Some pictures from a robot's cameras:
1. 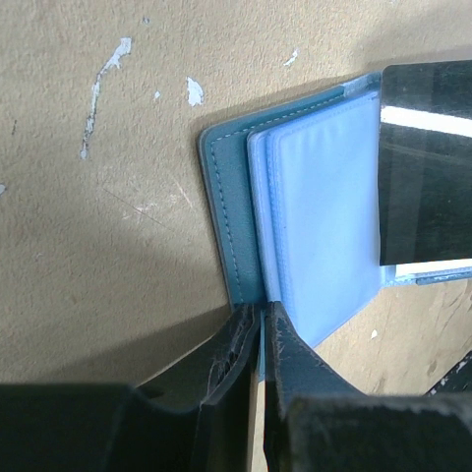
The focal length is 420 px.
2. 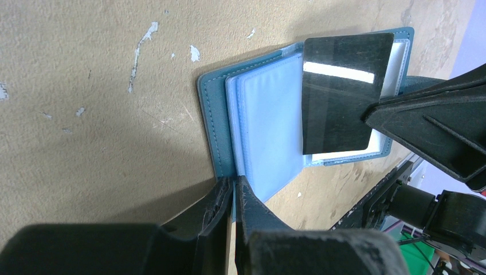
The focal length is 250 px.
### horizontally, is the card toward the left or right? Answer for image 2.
right

